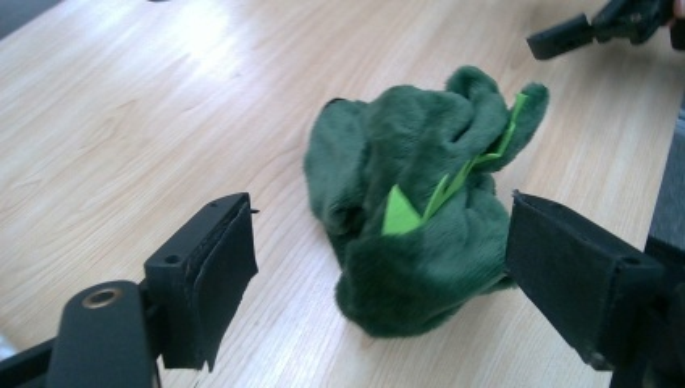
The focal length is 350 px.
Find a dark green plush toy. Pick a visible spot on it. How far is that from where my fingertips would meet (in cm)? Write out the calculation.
Where the fingertips would meet: at (372, 217), depth ≈ 11.4 cm
Dark green plush toy: at (407, 149), depth ≈ 16.1 cm
Forward = object depth - fingertip depth = 16.1 - 11.4 = 4.7 cm
Right of the fingertips ≈ 2.0 cm
Down from the fingertips ≈ -2.8 cm
Straight-line distance = sqrt(forward^2 + right^2 + down^2) = sqrt(4.7^2 + 2.0^2 + (-2.8)^2) = 5.8 cm
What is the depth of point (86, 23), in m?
0.368
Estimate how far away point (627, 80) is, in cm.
30.4
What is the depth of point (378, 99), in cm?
19.0
